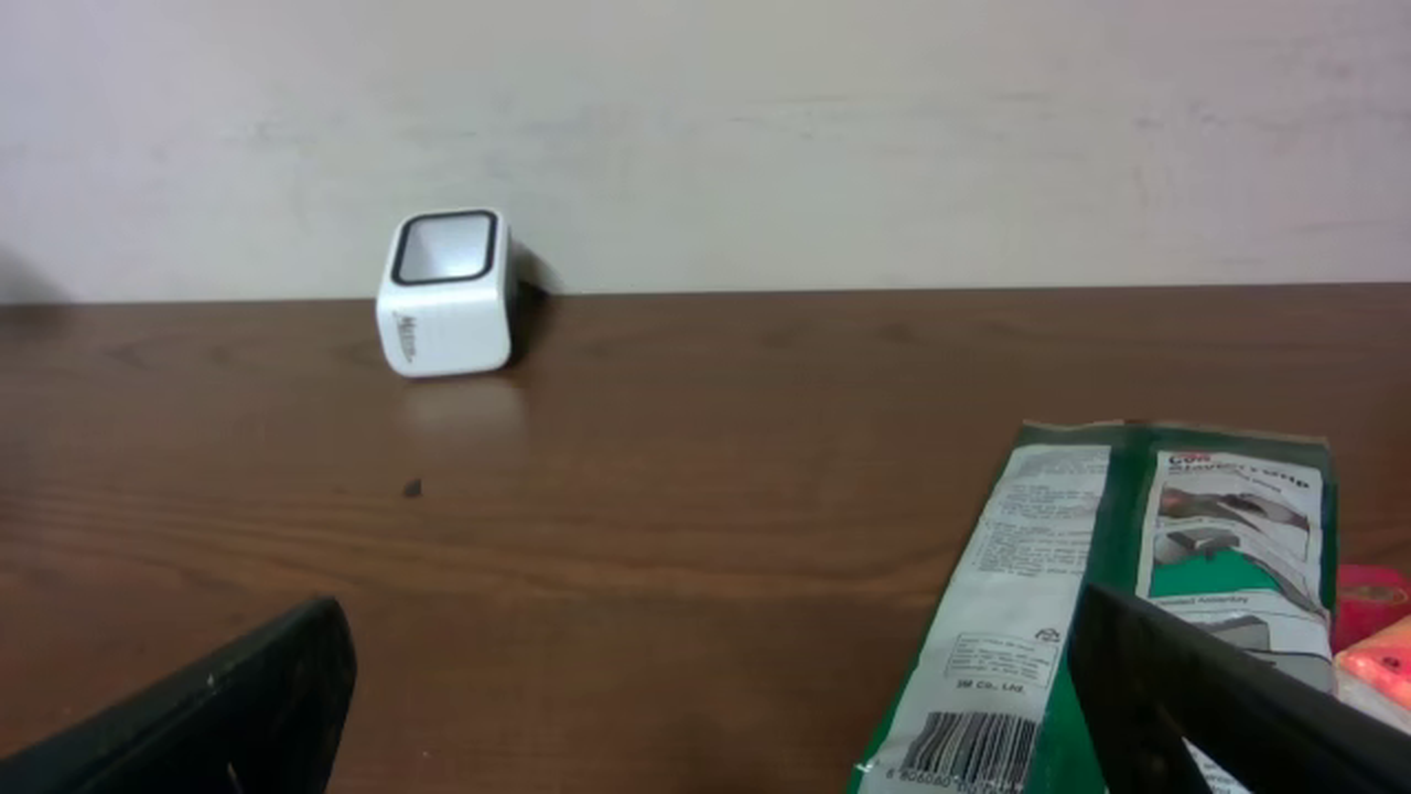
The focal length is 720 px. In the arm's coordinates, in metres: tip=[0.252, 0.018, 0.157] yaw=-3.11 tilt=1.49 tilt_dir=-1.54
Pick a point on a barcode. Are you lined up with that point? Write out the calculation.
Barcode: at (971, 757)
Going straight down, the gripper lands: below the image
Error right in the image ≈ 0.073 m
Error up in the image ≈ 0.070 m
Image right, in the arm's axes = (cos(yaw), sin(yaw)) = (cos(-3.11), sin(-3.11)) = (-1.000, -0.032)
Image up, in the arm's axes = (-sin(yaw), cos(yaw)) = (0.032, -1.000)
Move = error right * image right + error up * image up = 0.073 * (-1.000, -0.032) + 0.070 * (0.032, -1.000) = (-0.071, -0.072) m
New position = tip + move = (0.252, 0.018) + (-0.071, -0.072) = (0.181, -0.054) m
Length of the move = sqrt((-0.071)^2 + (-0.072)^2) = 0.101 m
Lined up (within 0.02 m)? 0.101 >= 0.02, so no
